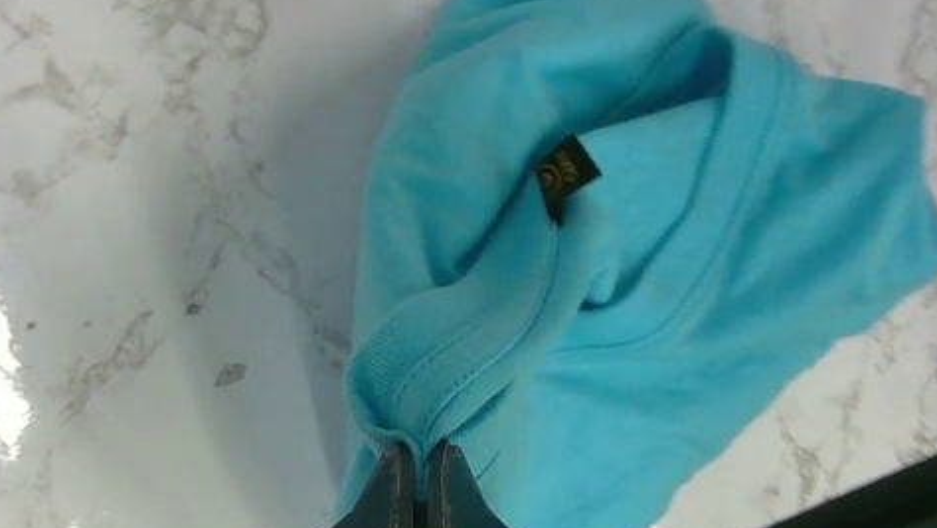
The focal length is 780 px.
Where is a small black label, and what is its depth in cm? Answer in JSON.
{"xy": [566, 169], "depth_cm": 20.8}
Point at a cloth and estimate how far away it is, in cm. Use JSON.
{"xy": [597, 351], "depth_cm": 23.4}
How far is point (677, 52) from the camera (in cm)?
23.6
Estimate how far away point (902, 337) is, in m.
0.359
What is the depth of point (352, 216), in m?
0.249
